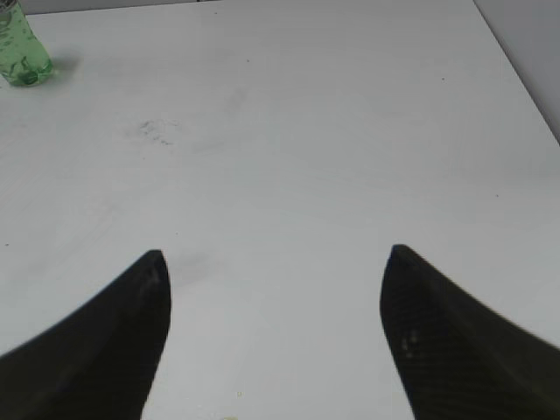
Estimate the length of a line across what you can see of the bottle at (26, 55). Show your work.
Real size ≈ 8.1 cm
Opposite edges: (26, 17), (26, 85)
Apparent size = 85 - 17 = 68 px
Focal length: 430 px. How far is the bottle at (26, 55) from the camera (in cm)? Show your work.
Distance from the camera = focal length × real size / apparent size = 430 × 8.1 / 68 = 51.2 cm
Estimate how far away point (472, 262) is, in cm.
36.5
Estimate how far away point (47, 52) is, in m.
0.592
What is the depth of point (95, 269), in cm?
37.9
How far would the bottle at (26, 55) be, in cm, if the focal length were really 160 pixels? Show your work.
Distance from the camera = focal length × real size / apparent size = 160 × 8.1 / 68 = 19.1 cm
